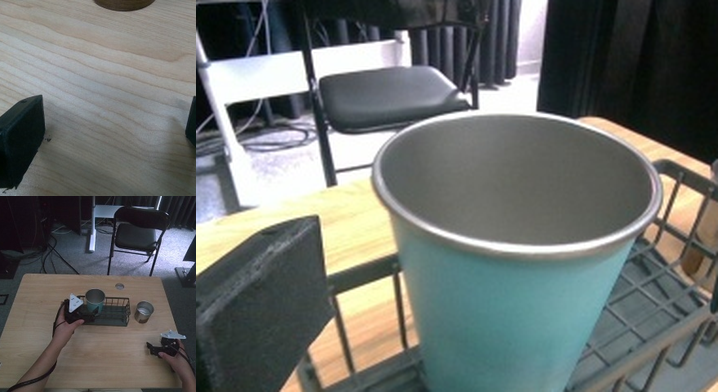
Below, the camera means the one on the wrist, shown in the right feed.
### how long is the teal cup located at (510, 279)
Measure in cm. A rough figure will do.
10

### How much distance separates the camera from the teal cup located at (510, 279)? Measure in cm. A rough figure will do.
10

